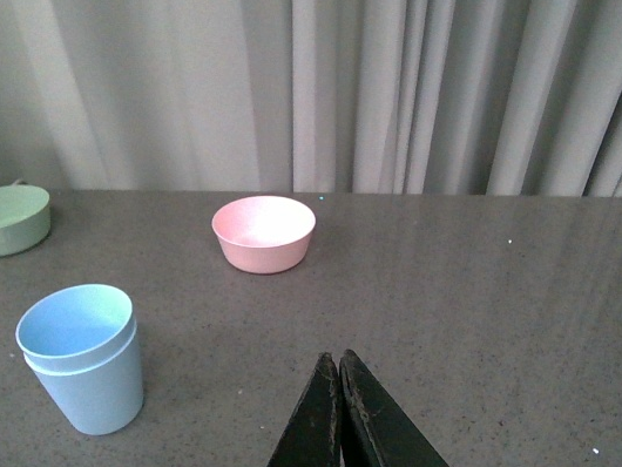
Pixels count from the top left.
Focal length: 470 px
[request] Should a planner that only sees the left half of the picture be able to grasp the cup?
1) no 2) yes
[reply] 2)
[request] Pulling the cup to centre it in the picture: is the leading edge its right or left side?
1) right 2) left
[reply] 1)
